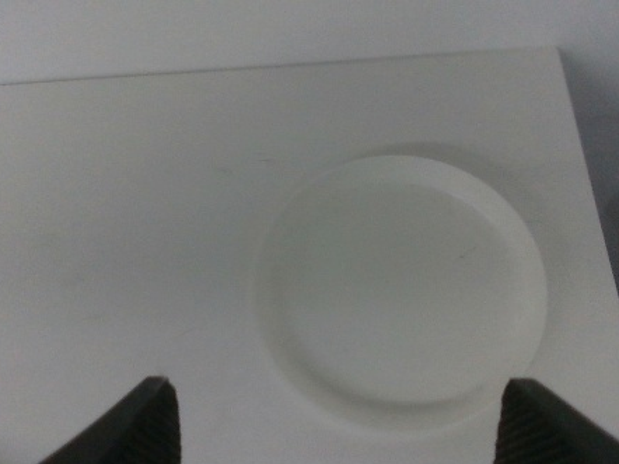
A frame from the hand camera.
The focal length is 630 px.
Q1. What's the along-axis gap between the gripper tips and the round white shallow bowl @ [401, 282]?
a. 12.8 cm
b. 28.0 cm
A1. b.

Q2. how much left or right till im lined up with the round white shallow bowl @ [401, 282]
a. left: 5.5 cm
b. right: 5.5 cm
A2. b.

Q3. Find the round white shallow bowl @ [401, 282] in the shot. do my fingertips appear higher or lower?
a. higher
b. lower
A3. b.

